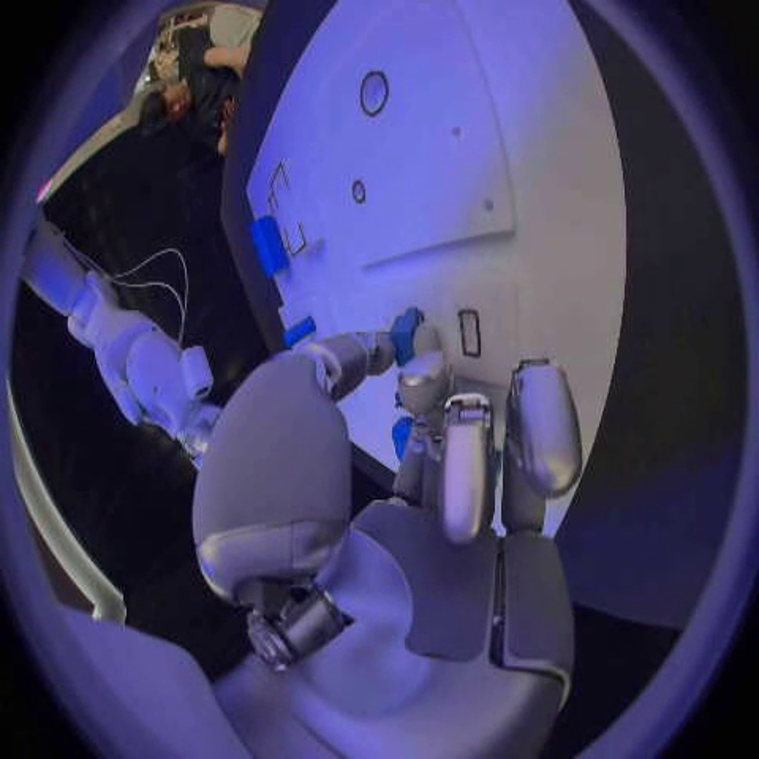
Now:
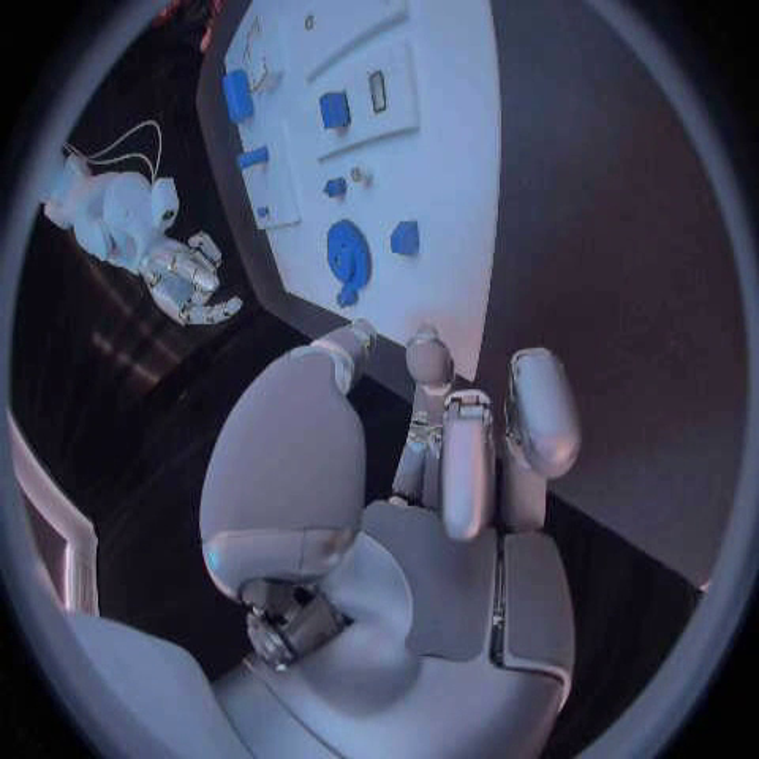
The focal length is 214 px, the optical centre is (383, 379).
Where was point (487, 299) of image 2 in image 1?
[562, 511]
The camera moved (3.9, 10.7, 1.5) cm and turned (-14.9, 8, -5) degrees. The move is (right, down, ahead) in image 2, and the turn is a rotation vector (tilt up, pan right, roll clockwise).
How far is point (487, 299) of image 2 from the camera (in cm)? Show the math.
Same point in image 1: (562, 511)
Lens distortion: too large to triangulate
Estimated depth ≈ 14.3 cm
